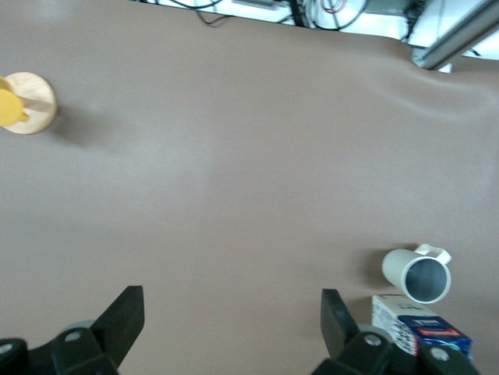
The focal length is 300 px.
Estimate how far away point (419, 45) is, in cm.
61.1
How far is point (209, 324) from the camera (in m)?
0.622
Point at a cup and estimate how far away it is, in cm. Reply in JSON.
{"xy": [419, 273], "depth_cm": 57.3}
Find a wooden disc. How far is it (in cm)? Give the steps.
Location: (37, 95)
Opposite edges: (29, 133), (32, 73)
Size in the image = sqrt((32 - 29)^2 + (133 - 73)^2) = 60 px
Real size: about 12.4 cm
Distance from the camera = focal length * real size / size in the image = 300 * 12.4 / 60 = 62.0 cm
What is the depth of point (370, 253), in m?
0.618
